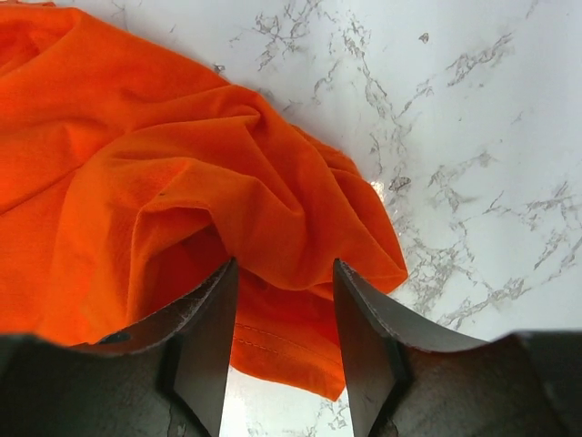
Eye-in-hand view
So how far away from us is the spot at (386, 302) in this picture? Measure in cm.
9.8
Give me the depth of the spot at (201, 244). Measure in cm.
16.2
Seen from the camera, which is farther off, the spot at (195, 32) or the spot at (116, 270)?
spot at (195, 32)
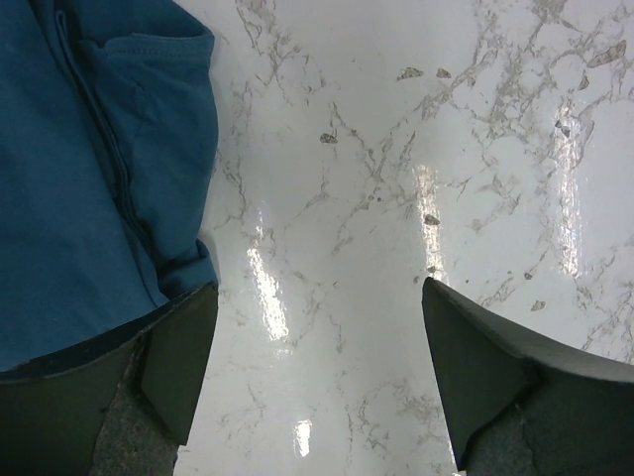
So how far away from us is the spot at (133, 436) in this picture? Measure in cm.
8.3
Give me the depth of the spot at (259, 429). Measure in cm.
27.9
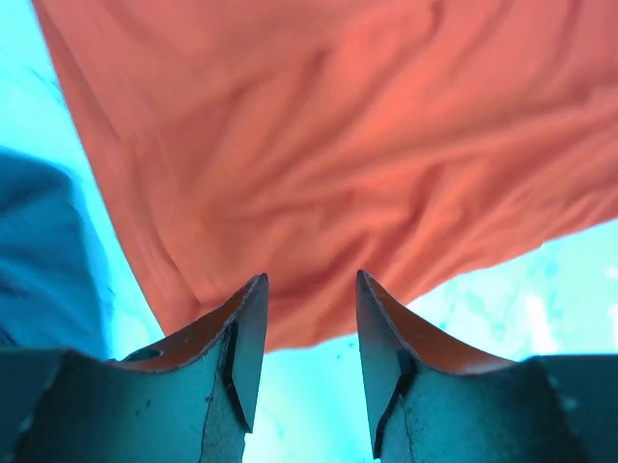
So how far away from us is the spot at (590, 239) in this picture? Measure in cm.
28.6
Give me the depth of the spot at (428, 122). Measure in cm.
23.7
